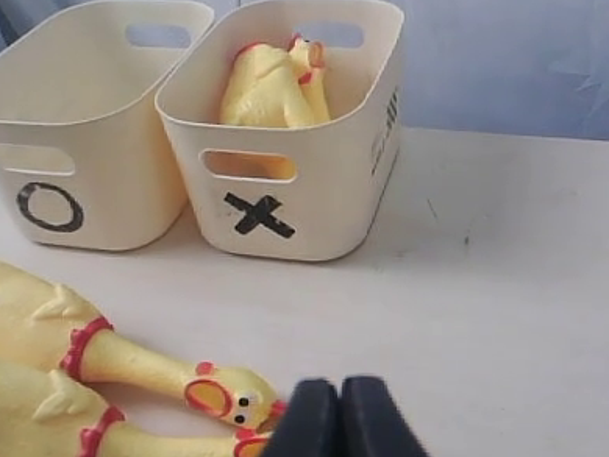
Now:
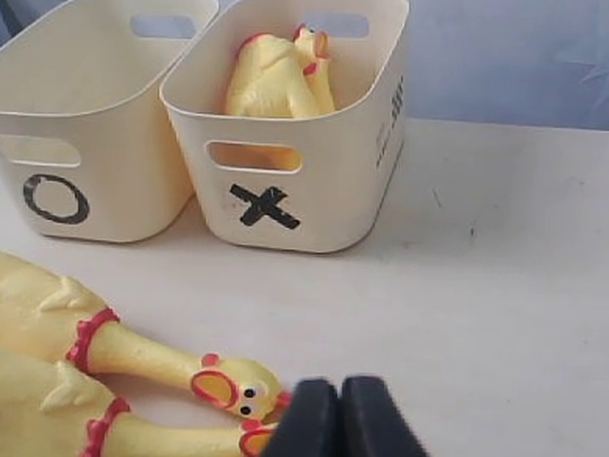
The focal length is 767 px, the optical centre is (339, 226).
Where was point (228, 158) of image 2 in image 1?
[223, 167]
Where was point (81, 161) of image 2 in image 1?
[76, 169]
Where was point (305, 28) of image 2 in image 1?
[300, 38]
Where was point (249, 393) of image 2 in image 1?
[243, 402]
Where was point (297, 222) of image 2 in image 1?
[292, 231]
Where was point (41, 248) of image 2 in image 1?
[35, 256]
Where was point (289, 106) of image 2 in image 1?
[284, 116]
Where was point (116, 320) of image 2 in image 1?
[110, 328]
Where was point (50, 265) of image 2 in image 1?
[44, 274]
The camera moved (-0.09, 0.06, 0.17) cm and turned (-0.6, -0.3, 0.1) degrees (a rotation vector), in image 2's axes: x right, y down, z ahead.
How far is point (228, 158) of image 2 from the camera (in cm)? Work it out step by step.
Match in image 1: (223, 167)
Lens distortion: small
Corrected for the turn = (223, 167) rotated by (0.6, 0.3, -0.1) degrees = (227, 159)
Shift in x = 227 - 228 = -1 px, too small to triangulate
Depth ~ 63.0 cm
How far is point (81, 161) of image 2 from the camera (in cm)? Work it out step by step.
Match in image 1: (76, 169)
Lens distortion: small
Corrected for the turn = (76, 169) rotated by (0.6, 0.3, -0.1) degrees = (80, 161)
Shift in x = 80 - 81 = -1 px, too small to triangulate
Depth ~ 63.4 cm
